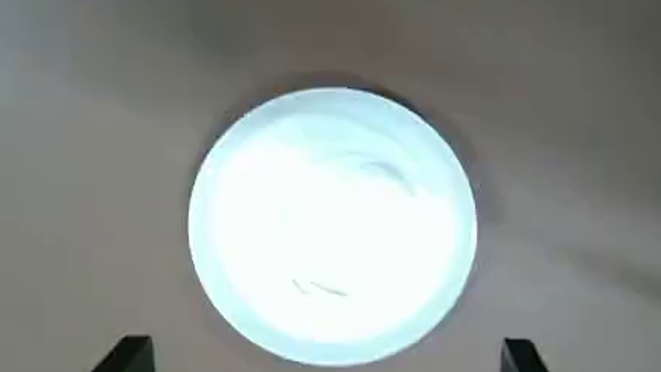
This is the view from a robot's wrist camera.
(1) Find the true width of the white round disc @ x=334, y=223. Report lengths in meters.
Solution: Looks like 0.185m.
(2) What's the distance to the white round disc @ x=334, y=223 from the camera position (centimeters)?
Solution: Around 39.1cm.
